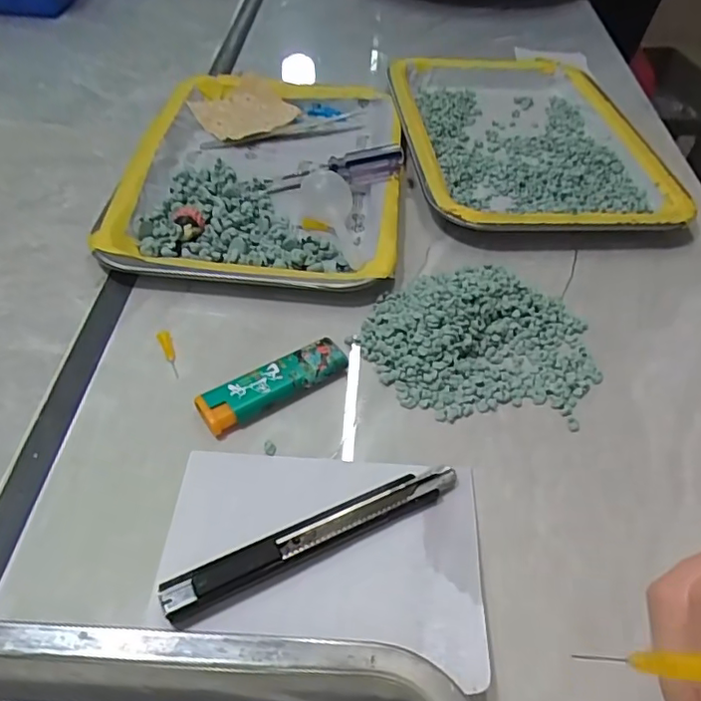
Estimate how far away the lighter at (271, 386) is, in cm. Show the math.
Opposite edges: (203, 419), (344, 352)
Physical size across the line of sight ≈ 8.1 cm
Size in the image = √((344 − 203)² + (419 − 352)²) = 156 px
Focal length ≈ 590 px
Distance = focal length × physical size ÷ size in the image = 590 × 8.1 ÷ 156 = 30.6 cm
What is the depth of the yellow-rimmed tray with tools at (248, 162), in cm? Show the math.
Opposite edges: (89, 235), (398, 233)
Physical size across the line of sight ≈ 22.8 cm
Size in the image = √((398 − 89)² + (235 − 233)²) = 309 px
Distance = focal length × physical size ÷ size in the image = 590 × 22.8 ÷ 309 = 43.5 cm
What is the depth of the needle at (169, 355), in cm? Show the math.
Opposite edges: (157, 332), (178, 376)
Physical size across the line of sight ≈ 2.7 cm
Size in the image = √((178 − 157)² + (376 − 332)²) = 49 px
Distance = focal length × physical size ÷ size in the image = 590 × 2.7 ÷ 49 = 32.5 cm
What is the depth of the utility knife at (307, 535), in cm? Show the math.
Opposite edges: (162, 608), (454, 468)
Physical size across the line of sight ≈ 13.9 cm
Size in the image = √((454 − 162)² + (608 − 468)²) = 324 px
Distance = focal length × physical size ÷ size in the image = 590 × 13.9 ÷ 324 = 25.3 cm
